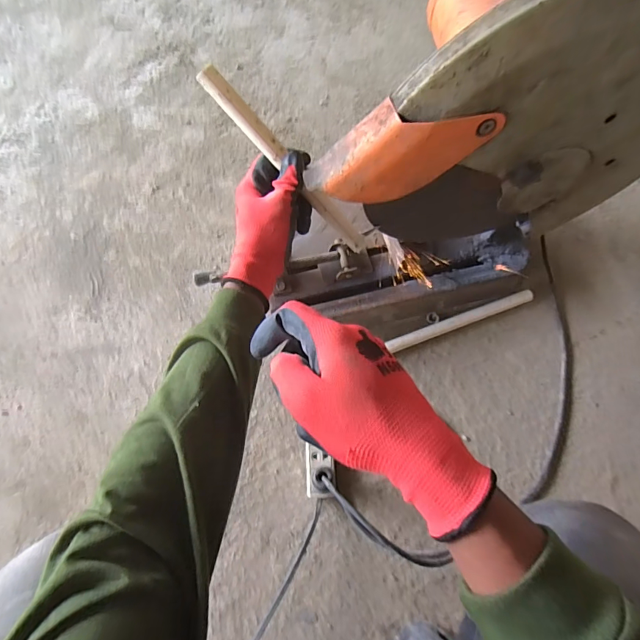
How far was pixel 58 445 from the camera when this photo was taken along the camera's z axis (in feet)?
2.287

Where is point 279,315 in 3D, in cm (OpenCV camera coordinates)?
(-2.9, -0.4, 28.1)

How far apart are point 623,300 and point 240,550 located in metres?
0.779

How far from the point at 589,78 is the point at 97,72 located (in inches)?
44.22

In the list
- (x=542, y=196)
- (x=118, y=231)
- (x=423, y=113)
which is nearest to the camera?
(x=423, y=113)

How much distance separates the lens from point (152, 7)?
1.028 metres

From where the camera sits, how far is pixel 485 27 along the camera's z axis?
0.797ft

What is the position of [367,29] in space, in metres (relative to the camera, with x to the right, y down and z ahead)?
(0.123, -0.746, 0.960)

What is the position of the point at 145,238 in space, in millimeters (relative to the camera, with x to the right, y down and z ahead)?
(-359, -171, 804)

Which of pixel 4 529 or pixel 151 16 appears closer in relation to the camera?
pixel 4 529

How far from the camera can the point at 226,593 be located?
608mm

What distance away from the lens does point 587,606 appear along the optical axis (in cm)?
21.0

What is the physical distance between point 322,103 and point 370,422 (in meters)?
0.862

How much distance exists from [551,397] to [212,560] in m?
0.592

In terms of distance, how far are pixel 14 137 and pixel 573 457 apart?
1.336 meters

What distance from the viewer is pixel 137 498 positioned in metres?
0.274

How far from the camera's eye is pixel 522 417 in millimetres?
662

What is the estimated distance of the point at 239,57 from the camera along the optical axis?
95.0 centimetres

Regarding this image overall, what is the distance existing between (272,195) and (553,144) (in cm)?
26.3

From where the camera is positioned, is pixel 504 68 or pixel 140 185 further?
pixel 140 185

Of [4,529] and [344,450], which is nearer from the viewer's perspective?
[344,450]

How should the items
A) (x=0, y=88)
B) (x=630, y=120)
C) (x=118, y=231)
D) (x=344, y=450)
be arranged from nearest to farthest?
1. (x=344, y=450)
2. (x=630, y=120)
3. (x=118, y=231)
4. (x=0, y=88)

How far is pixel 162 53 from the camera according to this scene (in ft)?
3.199
